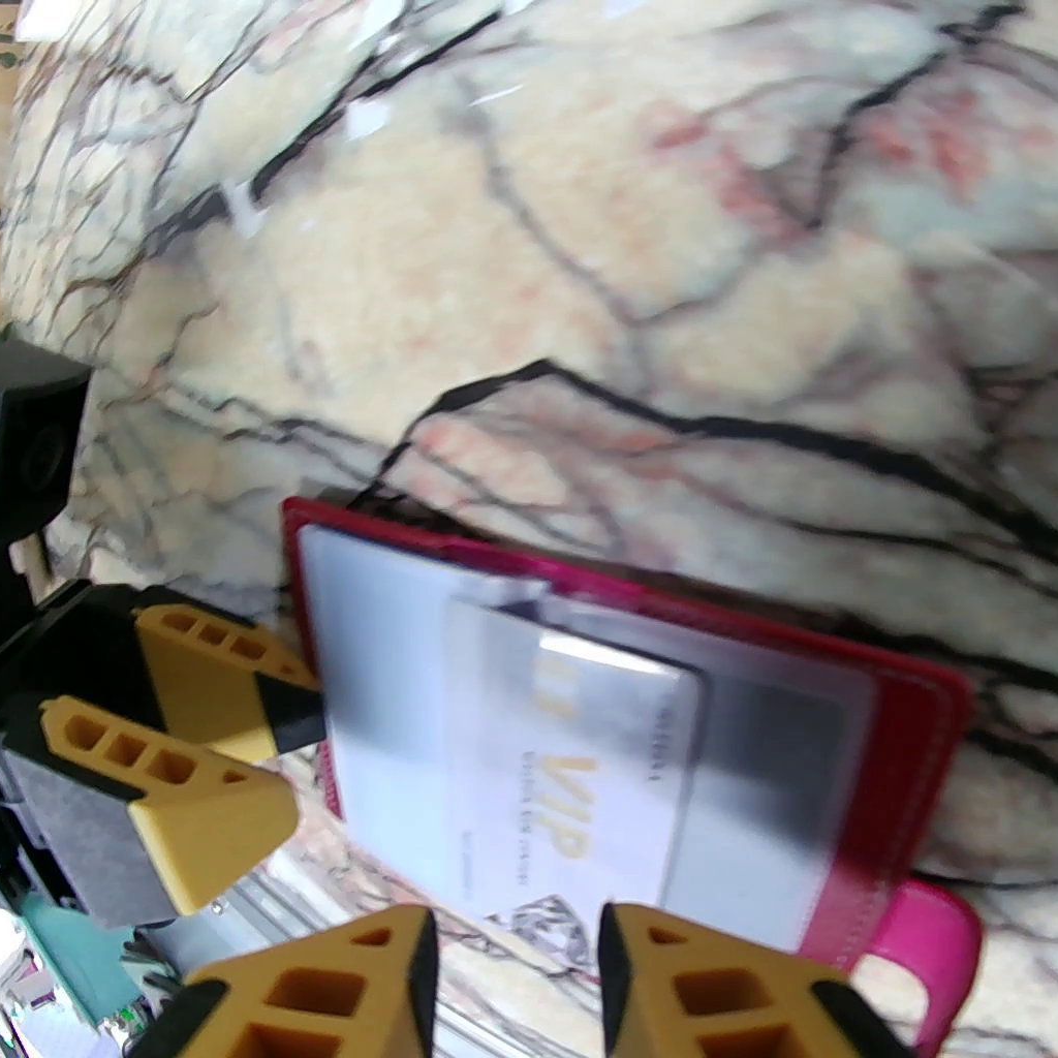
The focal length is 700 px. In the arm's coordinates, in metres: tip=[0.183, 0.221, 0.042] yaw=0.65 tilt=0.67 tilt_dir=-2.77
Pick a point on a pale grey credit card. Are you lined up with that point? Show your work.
Pale grey credit card: pixel (589, 766)
Where the gripper would land if it went straight down: (652, 769)
Error right in the image ~ -0.012 m
Error up in the image ~ -0.005 m
Image right, in the arm's axes = (cos(yaw), sin(yaw)) = (cos(0.65), sin(0.65)) = (0.796, 0.605)
Image up, in the arm's axes = (-sin(yaw), cos(yaw)) = (-0.605, 0.796)
Move = error right * image right + error up * image up = -0.012 * (0.796, 0.605) + (-0.005) * (-0.605, 0.796) = (-0.007, -0.011) m
Target = tip + move = (0.183, 0.221) + (-0.007, -0.011) = (0.176, 0.210) m
Distance to move = sqrt((-0.007)**2 + (-0.011)**2) = 0.013 m
Lined up (within 0.02 m)? 0.013 < 0.02, so yes
